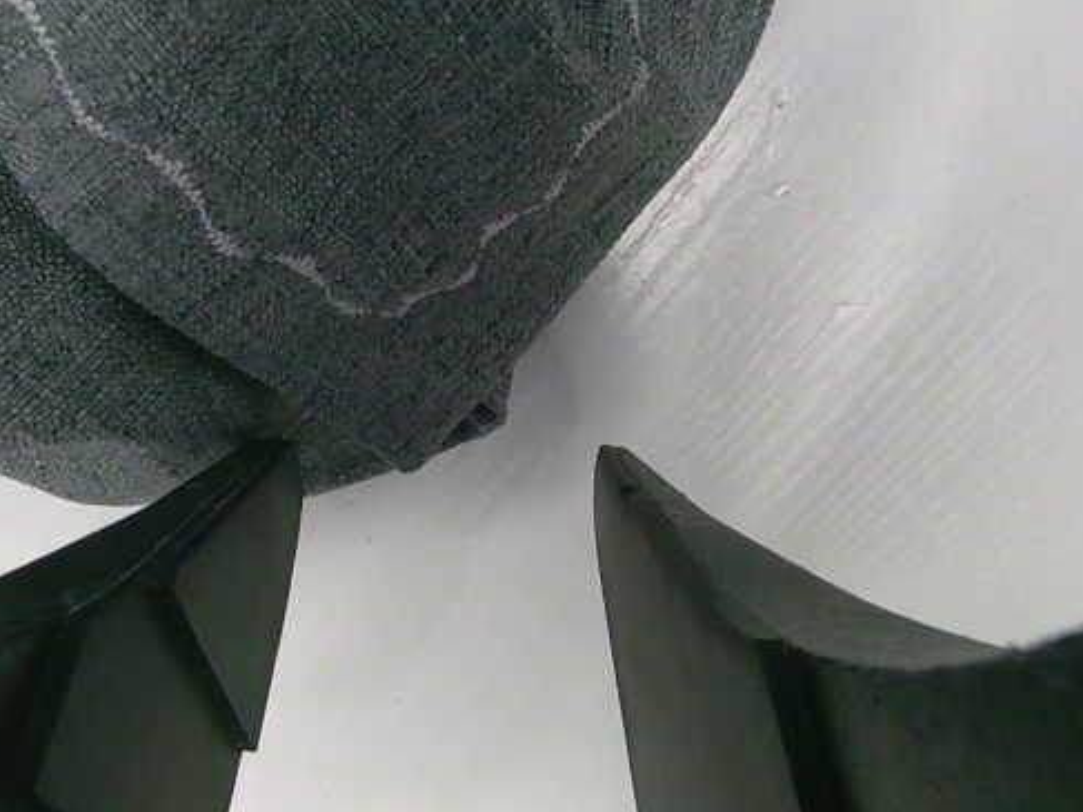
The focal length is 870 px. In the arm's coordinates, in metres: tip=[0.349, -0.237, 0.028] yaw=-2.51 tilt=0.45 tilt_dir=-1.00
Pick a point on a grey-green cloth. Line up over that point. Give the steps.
Grey-green cloth: at (176, 136)
Where the gripper would land: (436, 458)
Gap right in the image: about -0.030 m
Gap up in the image: about 0.059 m
Image right, in the arm's axes = (cos(yaw), sin(yaw)) = (cos(-2.51), sin(-2.51)) = (-0.807, -0.590)
Image up, in the arm's axes = (-sin(yaw), cos(yaw)) = (0.590, -0.807)
Move = gap right * image right + gap up * image up = -0.030 * (-0.807, -0.590) + 0.059 * (0.590, -0.807) = (0.059, -0.030) m
Goal = tip + move = (0.349, -0.237) + (0.059, -0.030) = (0.408, -0.267) m
Distance to move = sqrt(0.059^2 + (-0.030)^2) = 0.066 m
Lined up before the move (within 0.02 m)? 0.066 >= 0.02, so no
